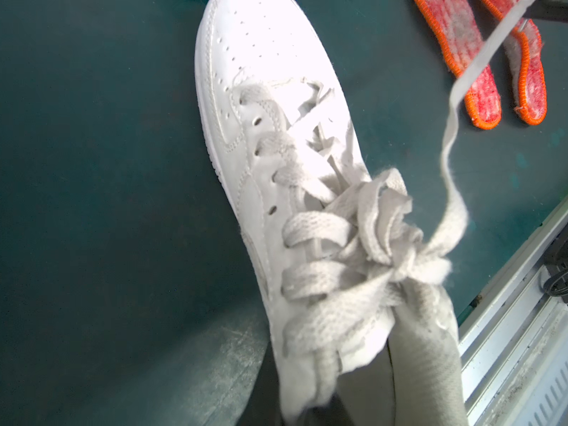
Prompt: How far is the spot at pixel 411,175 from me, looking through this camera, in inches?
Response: Depth: 8.4 in.

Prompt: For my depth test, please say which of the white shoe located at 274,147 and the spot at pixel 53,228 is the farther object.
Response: The spot at pixel 53,228 is further.

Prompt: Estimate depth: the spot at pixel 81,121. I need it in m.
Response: Somewhere near 0.150 m.

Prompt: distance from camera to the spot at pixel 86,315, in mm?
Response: The camera is 141 mm from the spot at pixel 86,315.

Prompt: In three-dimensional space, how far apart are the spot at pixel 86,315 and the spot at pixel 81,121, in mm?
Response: I'd say 107 mm.

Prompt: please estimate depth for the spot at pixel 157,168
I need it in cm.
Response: 15.8 cm, roughly.

